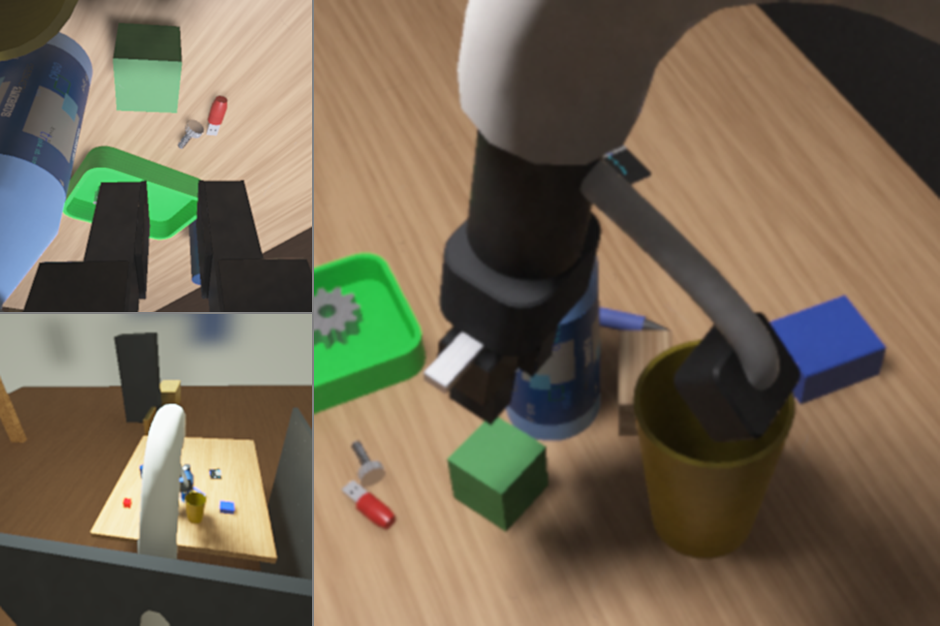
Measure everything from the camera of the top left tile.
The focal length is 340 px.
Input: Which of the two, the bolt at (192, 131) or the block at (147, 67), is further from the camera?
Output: The bolt.
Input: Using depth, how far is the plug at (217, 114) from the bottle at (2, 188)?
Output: 6.1 in.
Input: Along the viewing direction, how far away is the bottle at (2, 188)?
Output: 5.4 in.
